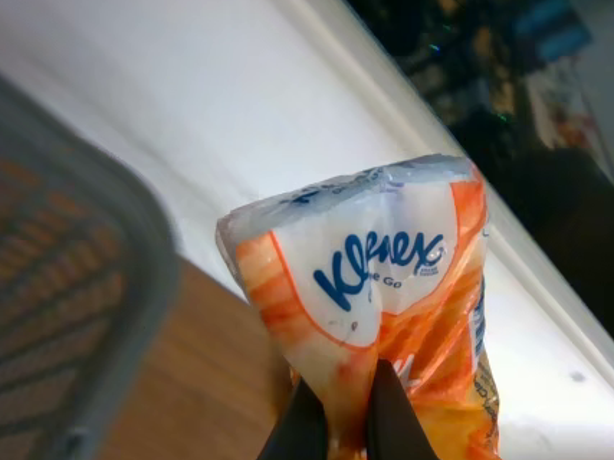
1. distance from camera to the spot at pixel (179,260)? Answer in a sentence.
It's about 32.5 centimeters away.
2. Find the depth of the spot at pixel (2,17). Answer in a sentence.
The depth is 47.4 centimeters.
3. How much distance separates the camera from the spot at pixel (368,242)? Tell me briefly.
Approximately 8.6 centimeters.
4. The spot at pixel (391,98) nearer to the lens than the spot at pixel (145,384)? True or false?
true
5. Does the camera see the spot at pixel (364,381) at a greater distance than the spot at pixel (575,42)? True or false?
false
